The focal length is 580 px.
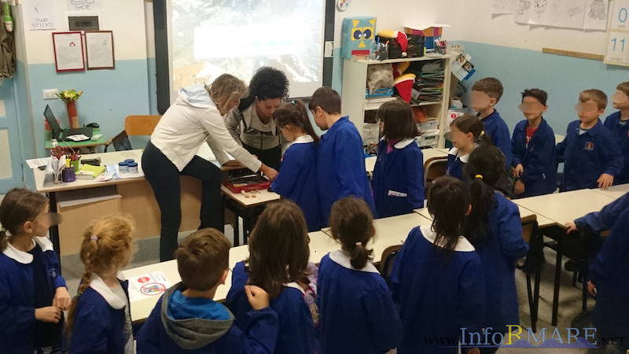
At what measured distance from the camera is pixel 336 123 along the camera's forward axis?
3072 mm

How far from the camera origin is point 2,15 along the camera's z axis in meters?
4.80

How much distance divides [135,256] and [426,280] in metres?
2.67

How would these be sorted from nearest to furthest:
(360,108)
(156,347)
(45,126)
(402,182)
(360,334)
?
(156,347), (360,334), (402,182), (45,126), (360,108)

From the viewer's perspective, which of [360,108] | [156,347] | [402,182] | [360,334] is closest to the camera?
[156,347]

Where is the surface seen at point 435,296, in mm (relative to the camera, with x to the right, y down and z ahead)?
(488, 482, 2330)

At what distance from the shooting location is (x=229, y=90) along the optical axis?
11.3ft

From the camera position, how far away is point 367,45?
20.1ft

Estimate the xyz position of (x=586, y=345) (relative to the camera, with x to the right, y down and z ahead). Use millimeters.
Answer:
(1572, 973, 3348)

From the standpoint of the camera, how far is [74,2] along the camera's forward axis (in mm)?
4758

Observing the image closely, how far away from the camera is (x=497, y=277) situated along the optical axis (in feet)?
8.73

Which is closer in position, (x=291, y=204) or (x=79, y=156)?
(x=291, y=204)

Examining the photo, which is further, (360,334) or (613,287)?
(613,287)

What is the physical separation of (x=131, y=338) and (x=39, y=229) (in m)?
0.57

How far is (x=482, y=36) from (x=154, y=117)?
3.76 metres

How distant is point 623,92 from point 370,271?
2.78 m

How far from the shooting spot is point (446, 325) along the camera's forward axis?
2.38 meters

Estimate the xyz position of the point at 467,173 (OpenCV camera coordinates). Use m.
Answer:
(0.69, -0.02, 2.61)

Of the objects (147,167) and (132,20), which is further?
(132,20)

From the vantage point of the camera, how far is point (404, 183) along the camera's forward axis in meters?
3.33

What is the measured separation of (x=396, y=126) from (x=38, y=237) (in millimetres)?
1880

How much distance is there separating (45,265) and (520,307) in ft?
9.32

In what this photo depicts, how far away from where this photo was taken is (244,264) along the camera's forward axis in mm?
1894
